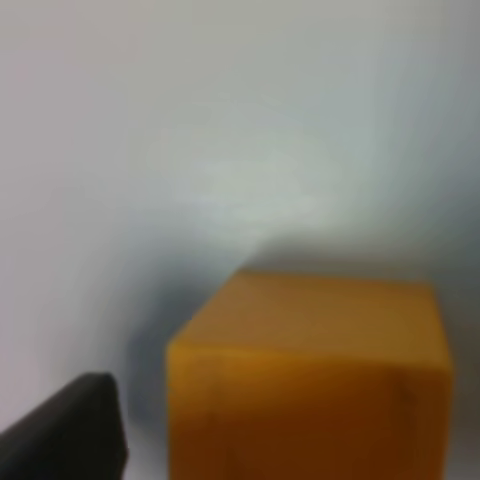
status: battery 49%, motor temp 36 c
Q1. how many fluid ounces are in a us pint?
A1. there are 16 fluid ounces in a us pint.

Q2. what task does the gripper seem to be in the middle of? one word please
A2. grasping

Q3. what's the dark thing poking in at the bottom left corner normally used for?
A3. it looks like a gripper finger, which is normally used for grabbing and holding things.

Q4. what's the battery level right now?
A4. the battery is at 49%.

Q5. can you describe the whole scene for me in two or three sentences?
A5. a blurry close-up shows an orange block at the bottom of the view, sitting on a plain pale grey surface. a dark rounded shape, probably a gripper finger, sticks in from the lower left. there's a soft bright patch of light on the surface and some shadow around the block.

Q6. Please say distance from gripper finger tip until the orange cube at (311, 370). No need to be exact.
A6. 0.04 m.

